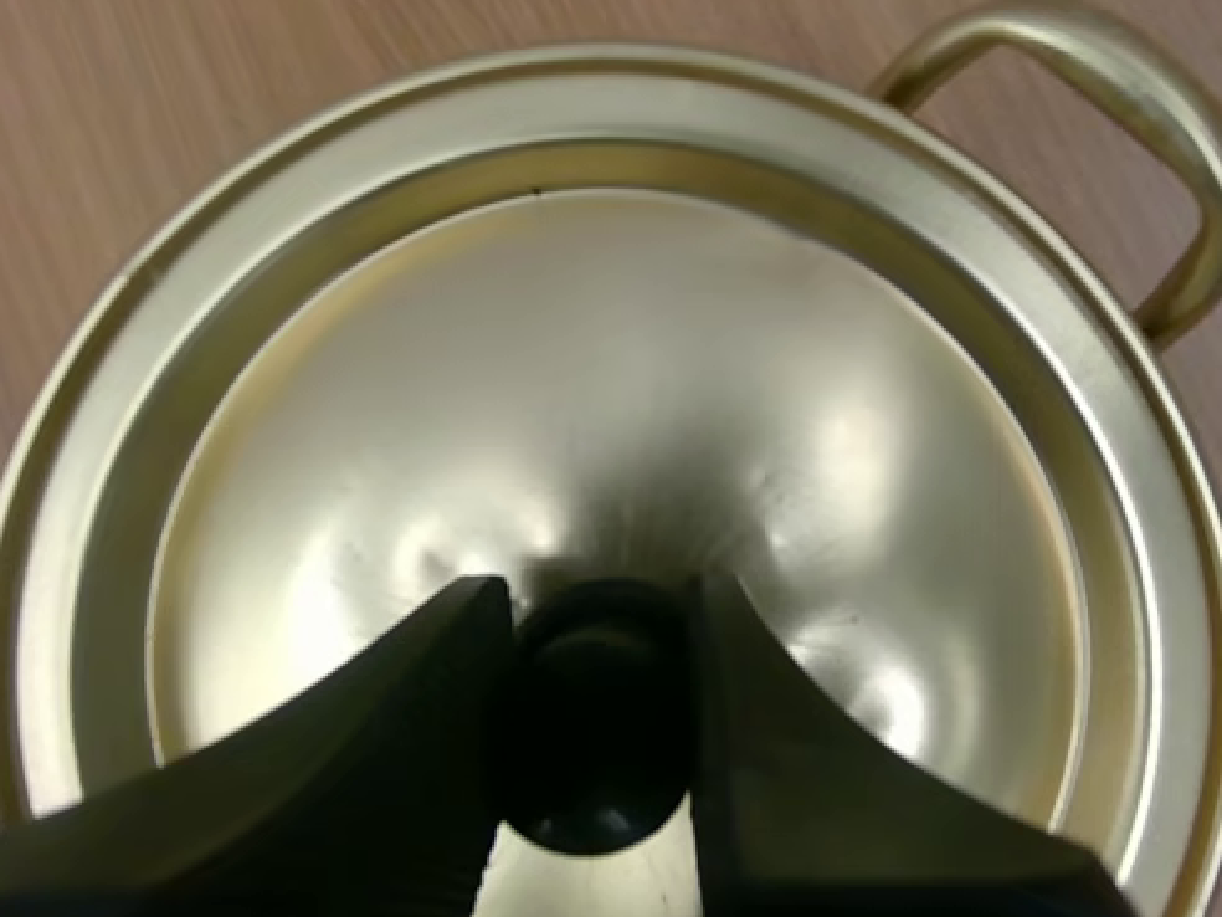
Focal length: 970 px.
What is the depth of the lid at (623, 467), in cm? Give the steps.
Actual span ~ 16.8 cm
Endpoints: (40, 403), (1220, 533)
Span in the image = sqrt((1220 - 40)**2 + (533 - 403)**2) = 1187 px
Depth = focal length * actual span / span in the image = 970 * 16.8 / 1187 = 13.7 cm
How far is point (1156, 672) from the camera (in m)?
0.129
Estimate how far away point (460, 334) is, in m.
0.146
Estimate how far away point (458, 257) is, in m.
0.147
